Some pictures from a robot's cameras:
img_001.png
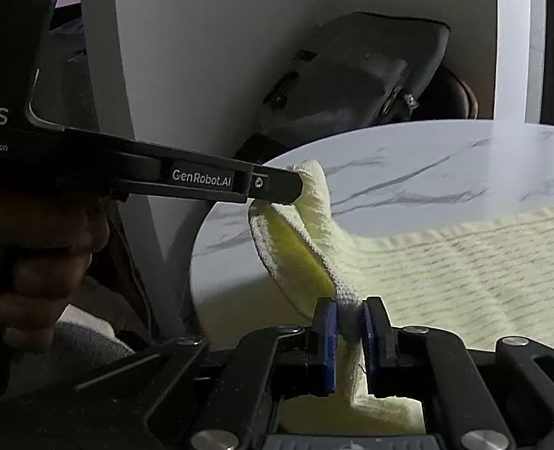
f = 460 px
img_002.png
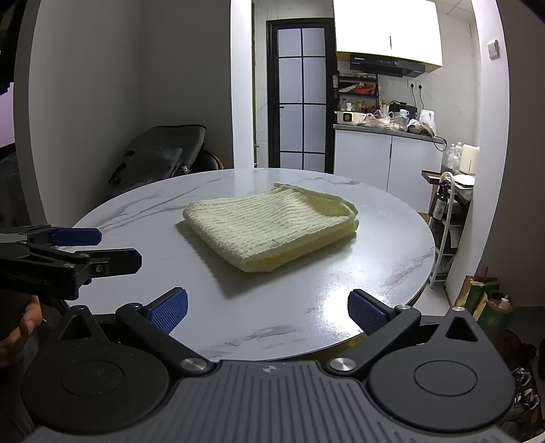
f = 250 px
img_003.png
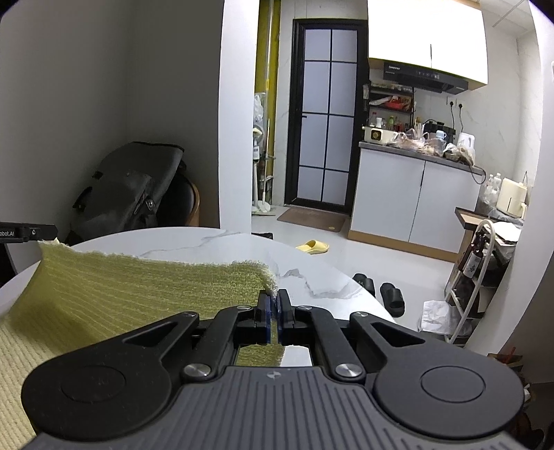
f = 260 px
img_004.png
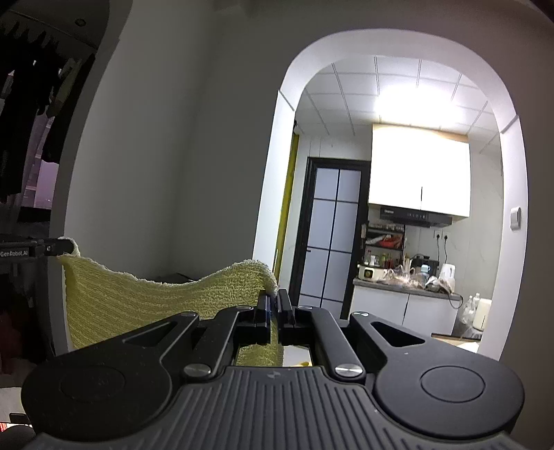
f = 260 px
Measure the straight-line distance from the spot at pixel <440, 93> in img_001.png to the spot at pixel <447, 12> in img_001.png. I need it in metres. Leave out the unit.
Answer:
0.209
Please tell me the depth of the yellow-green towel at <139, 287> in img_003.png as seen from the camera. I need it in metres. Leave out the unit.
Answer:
0.156
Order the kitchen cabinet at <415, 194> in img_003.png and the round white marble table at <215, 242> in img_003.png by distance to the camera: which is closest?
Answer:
round white marble table
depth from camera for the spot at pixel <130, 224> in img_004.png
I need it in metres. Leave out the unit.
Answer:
1.003
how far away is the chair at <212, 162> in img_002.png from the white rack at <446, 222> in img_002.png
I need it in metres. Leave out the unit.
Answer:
1.173
